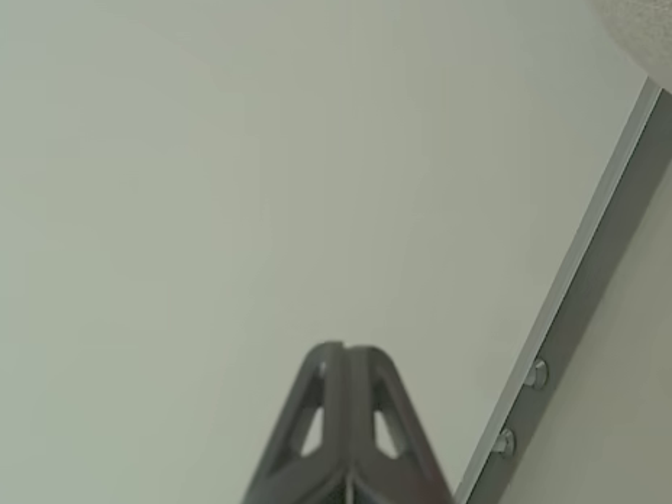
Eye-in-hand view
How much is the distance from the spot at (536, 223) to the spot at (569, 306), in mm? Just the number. 173
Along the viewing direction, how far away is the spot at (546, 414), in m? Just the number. 0.85
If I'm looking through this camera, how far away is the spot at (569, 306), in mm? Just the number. 846
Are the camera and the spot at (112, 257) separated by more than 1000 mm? No.
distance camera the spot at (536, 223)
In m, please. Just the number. 0.72
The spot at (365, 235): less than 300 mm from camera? No.
